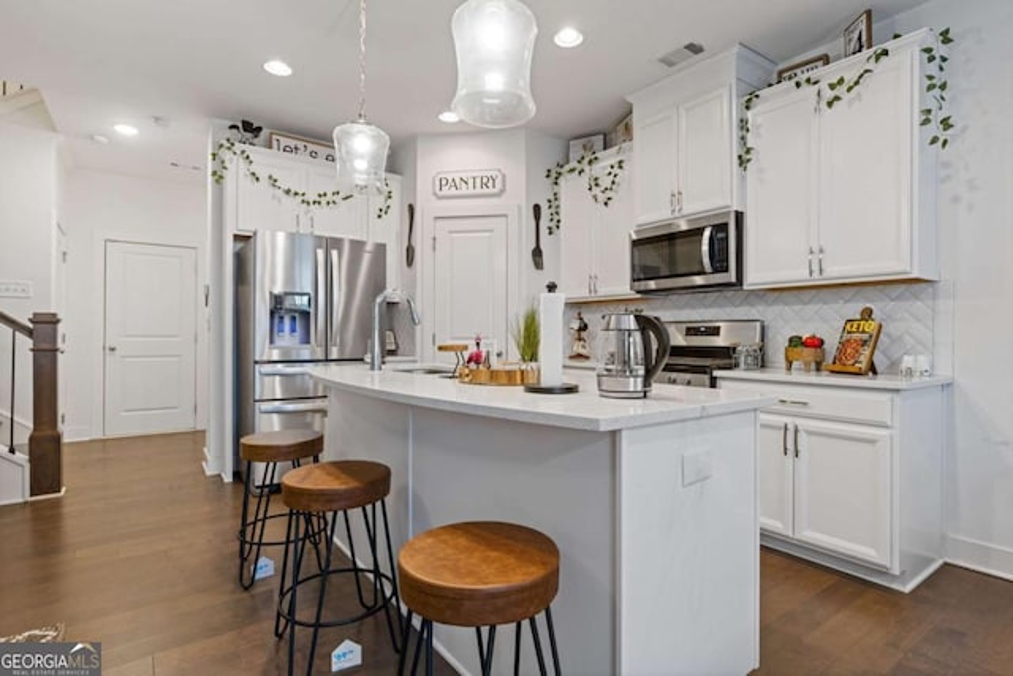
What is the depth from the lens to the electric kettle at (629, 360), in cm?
160.5
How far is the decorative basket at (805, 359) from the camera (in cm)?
299.2
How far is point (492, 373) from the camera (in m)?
2.090
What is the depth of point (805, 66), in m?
3.096
